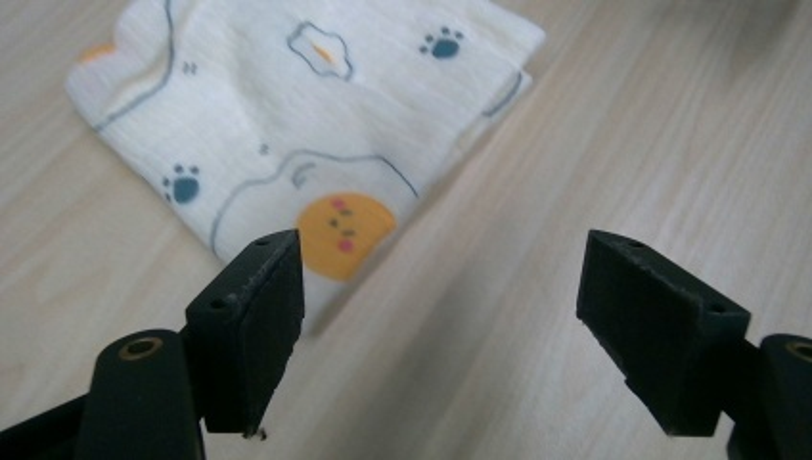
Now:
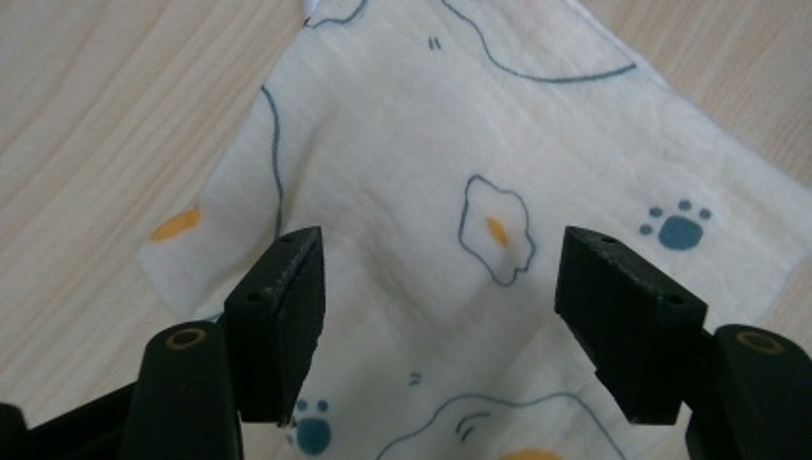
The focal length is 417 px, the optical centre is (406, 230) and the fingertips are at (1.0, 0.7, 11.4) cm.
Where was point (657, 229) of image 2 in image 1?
[430, 48]
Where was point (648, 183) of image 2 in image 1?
[423, 20]
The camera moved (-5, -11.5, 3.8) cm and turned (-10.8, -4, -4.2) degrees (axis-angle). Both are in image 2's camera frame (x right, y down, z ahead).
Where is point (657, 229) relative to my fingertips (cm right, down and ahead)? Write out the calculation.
In image 1: (430, 48)
Lens distortion: small
With the camera's turn undone = (430, 48) rotated by (10.8, 4, 4.2) degrees = (482, -54)
Parallax in y = -54 - 229 = -283 px
Pixels from centre = -54 - 230 = -284 px
Depth = (focal length * move down - pixels from centre * move ahead) / parallax = (417 * (-11.5) - (-284) * 3.8) / (-283) = (-4795.5 - (-1079.2)) / (-283) = -3716.3 / (-283) = 13.1 cm
Right of the camera = (x - centre x) * depth / focal length = (657 - 406) * 13.1 / 417 = 7.9 cm
Down from the camera = (y - centre y) * depth / focal length = (229 - 230) * 13.1 / 417 = 0.0 cm
Offset = (right, down, depth) - fingertips = (7.9, 0.0, 13.1) - (1.0, 0.7, 11.4) = (6.9, -0.7, 1.7) cm
Would the fingertips close on that exact spot? no
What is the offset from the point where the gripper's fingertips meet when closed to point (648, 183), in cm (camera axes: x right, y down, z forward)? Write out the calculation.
In image 1: (423, 20)
Lens distortion: small
With the camera's turn undone = (423, 20) rotated by (10.8, 4, 4.2) degrees = (477, -89)
Parallax in y = -89 - 183 = -272 px
Pixels from centre = -89 - 230 = -319 px
Depth = (focal length * move down - pixels from centre * move ahead) / parallax = (417 * (-11.5) - (-319) * 3.8) / (-272) = (-4795.5 - (-1212.2)) / (-272) = -3583.3 / (-272) = 13.2 cm
Right of the camera = (x - centre x) * depth / focal length = (648 - 406) * 13.2 / 417 = 7.7 cm
Down from the camera = (y - centre y) * depth / focal length = (183 - 230) * 13.2 / 417 = -1.5 cm
Offset = (right, down, depth) - fingertips = (7.7, -1.5, 13.2) - (1.0, 0.7, 11.4) = (6.7, -2.2, 1.8) cm
Would the fingertips close on that exact spot? no
